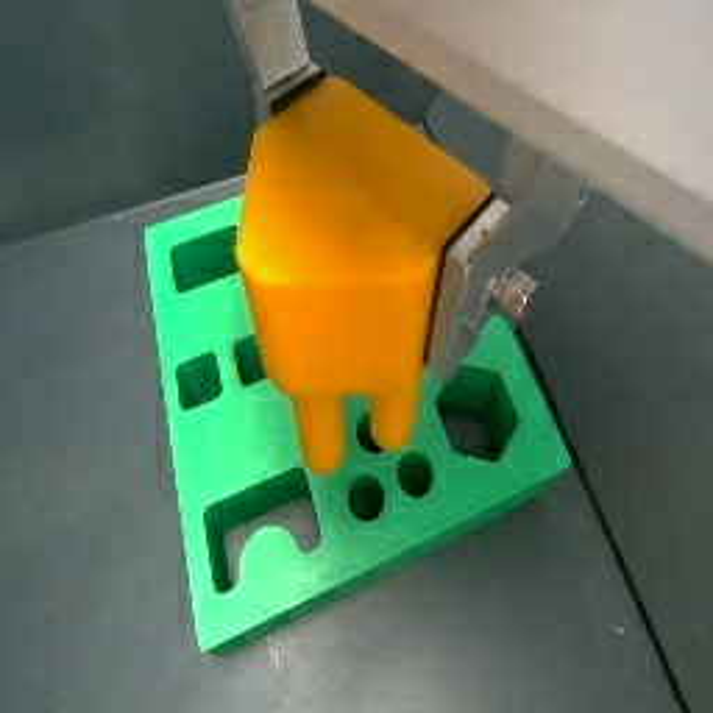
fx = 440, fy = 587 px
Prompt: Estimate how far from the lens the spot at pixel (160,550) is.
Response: 11.4in

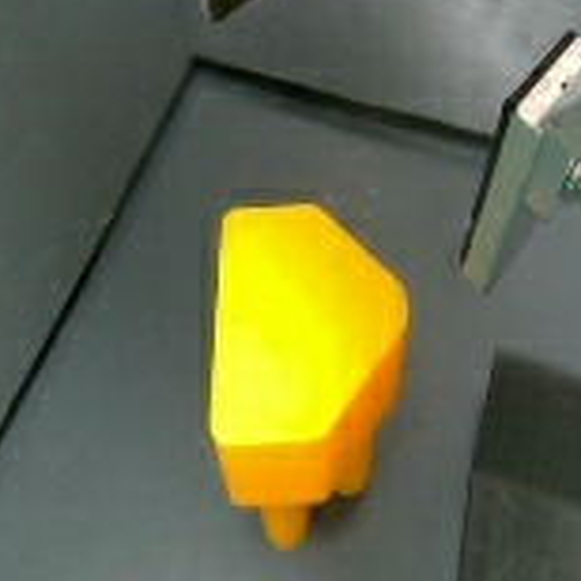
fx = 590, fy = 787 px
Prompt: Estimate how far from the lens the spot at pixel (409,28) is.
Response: 13.2in

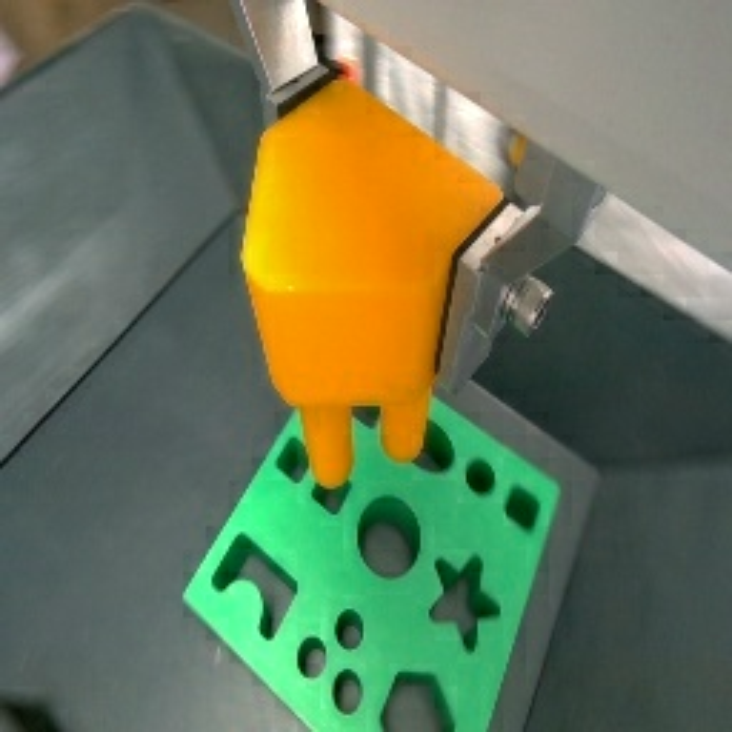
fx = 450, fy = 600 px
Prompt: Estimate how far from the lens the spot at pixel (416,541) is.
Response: 15.3in

